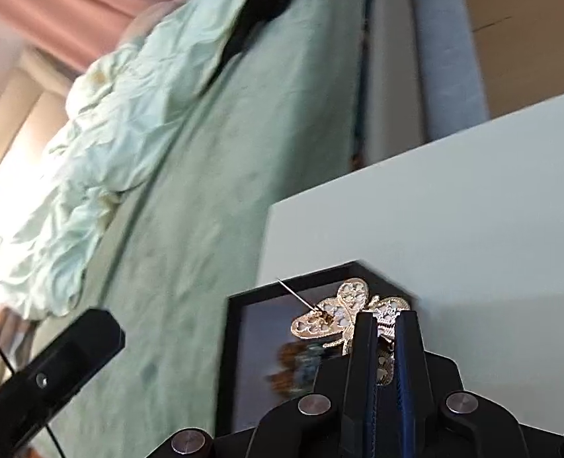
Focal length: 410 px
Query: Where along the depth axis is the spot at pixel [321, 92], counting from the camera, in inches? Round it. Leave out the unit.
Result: 20
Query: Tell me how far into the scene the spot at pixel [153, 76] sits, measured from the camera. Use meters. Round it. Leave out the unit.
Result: 1.13
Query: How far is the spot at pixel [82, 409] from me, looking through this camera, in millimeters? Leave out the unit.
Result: 562
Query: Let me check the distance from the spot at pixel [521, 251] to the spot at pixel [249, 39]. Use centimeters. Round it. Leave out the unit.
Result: 64
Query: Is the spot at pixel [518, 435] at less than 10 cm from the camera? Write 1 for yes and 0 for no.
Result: 1
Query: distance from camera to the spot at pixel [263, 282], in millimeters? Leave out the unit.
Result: 343
